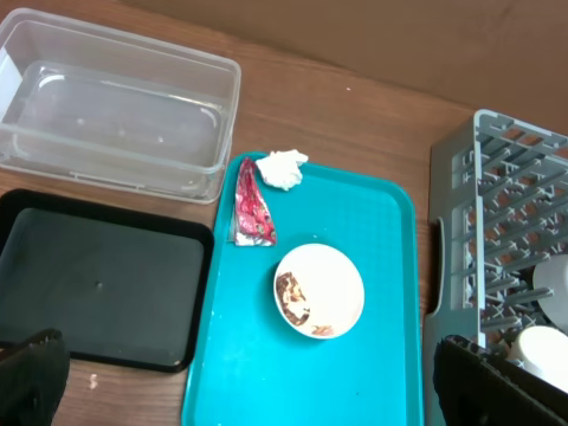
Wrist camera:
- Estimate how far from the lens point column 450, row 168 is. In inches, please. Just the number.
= 25.0
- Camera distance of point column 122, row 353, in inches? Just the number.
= 17.4
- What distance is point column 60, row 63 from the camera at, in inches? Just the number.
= 21.6
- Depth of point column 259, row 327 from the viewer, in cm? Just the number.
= 49.9
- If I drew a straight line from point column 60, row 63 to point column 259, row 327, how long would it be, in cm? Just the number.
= 48.2
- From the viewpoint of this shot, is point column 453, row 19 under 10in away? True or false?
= false
